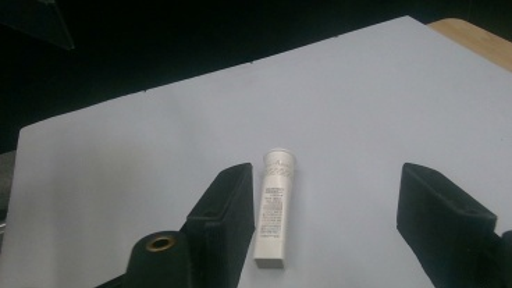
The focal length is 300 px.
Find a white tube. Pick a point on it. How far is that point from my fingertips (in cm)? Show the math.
Where the fingertips would meet: pixel (319, 184), depth ≈ 11.2 cm
White tube: pixel (276, 208), depth ≈ 20.8 cm
Forward = object depth - fingertip depth = 20.8 - 11.2 = 9.6 cm
Right of the fingertips ≈ -2.2 cm
Down from the fingertips ≈ 2.2 cm
Total distance = √(forward² + right² + down²) = √(9.6² + (-2.2)² + 2.2²) = 10.1 cm
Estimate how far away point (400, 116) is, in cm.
29.9
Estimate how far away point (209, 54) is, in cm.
51.1
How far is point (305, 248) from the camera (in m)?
0.21
